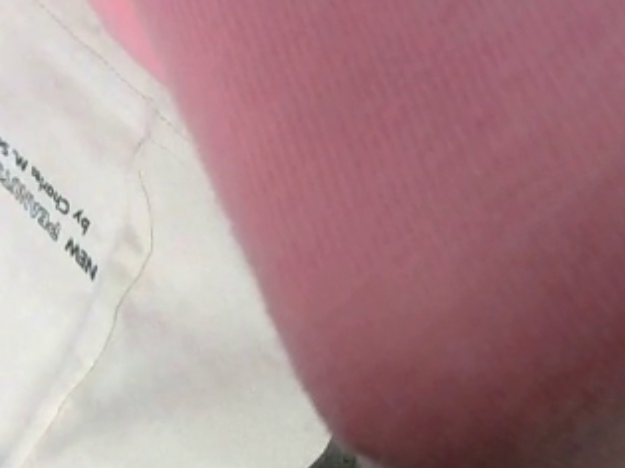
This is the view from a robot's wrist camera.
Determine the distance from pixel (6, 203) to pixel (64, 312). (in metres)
0.042m
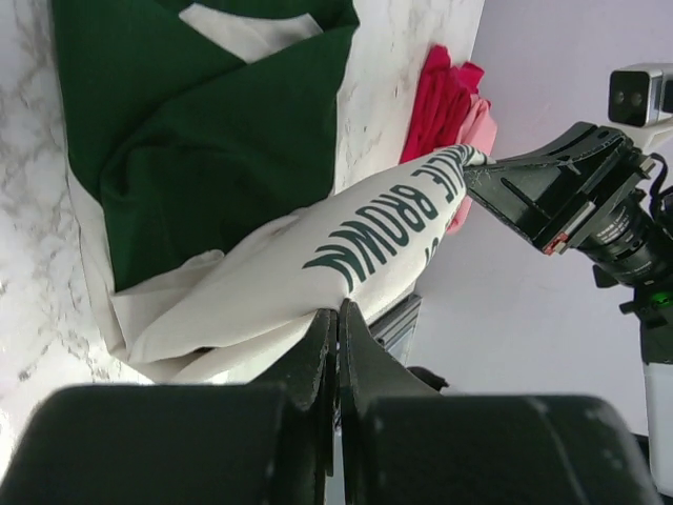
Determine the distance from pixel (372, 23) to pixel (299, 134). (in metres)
0.156m
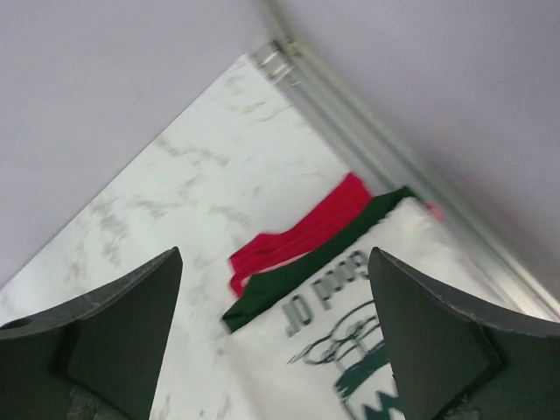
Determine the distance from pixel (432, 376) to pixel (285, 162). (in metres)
0.395m
